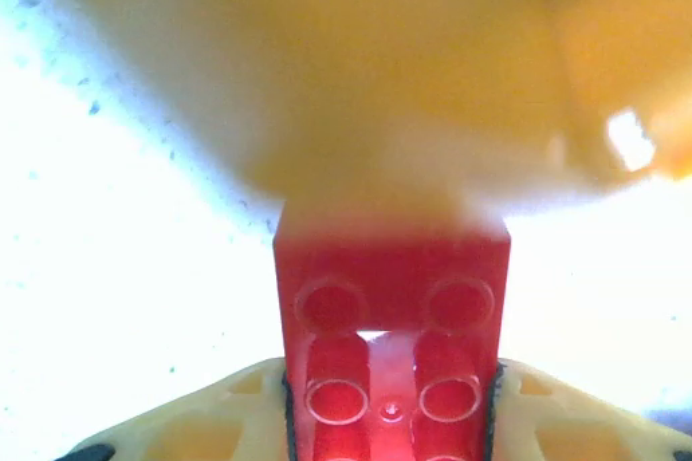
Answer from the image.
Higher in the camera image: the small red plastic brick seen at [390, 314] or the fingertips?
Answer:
In the camera image, the small red plastic brick seen at [390, 314] appears higher than the fingertips.
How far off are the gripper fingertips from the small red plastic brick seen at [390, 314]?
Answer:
The fingertips are 0.024m from the small red plastic brick seen at [390, 314].
